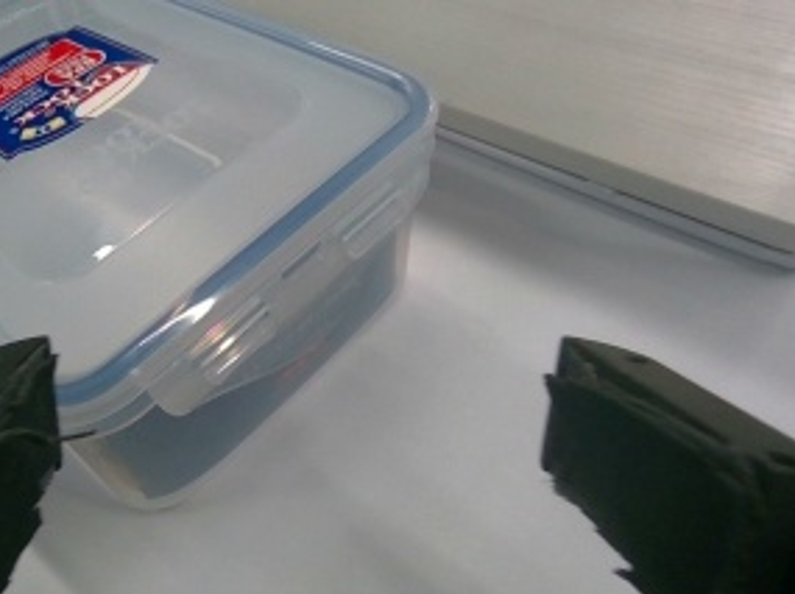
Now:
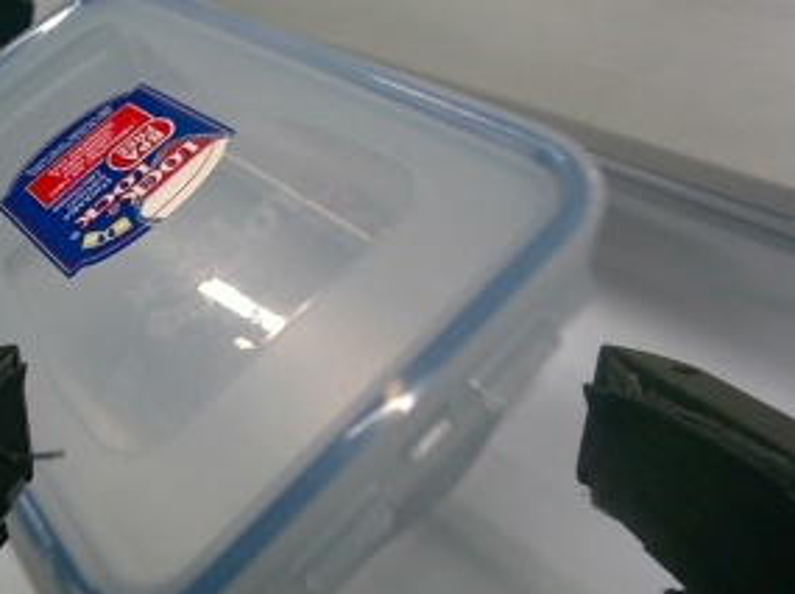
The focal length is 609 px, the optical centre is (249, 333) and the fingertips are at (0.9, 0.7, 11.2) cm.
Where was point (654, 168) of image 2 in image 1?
[491, 141]
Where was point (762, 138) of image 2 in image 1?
[566, 119]
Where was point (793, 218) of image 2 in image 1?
[588, 179]
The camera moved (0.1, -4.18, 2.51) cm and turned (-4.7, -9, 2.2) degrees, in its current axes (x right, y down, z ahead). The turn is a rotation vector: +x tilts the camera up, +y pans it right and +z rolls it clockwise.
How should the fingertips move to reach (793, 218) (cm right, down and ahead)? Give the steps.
Match in image 1: (588, 179)
Lens distortion: small
Corrected for the turn = (588, 179) rotated by (4.7, 9, -2.2) degrees = (730, 87)
Shift in y = 87 - 218 = -131 px
Pixels from centre = 87 - 333 = -246 px
Depth = (focal length * move down - pixels from centre * move ahead) / shift = (609 * (-4.18) - (-246) * 2.51) / (-131) = (-2545.62 - (-617.46)) / (-131) = -1928.16 / (-131) = 14.7 cm
Right of the camera ~ 13.3 cm
Down from the camera ~ -2.8 cm
From the fingertips = (right, down, depth) - fingertips = (13.3, -2.8, 14.7) - (0.9, 0.7, 11.2) = (12.4, -3.5, 3.5) cm
If I closed now, would that point be between the fingertips? no
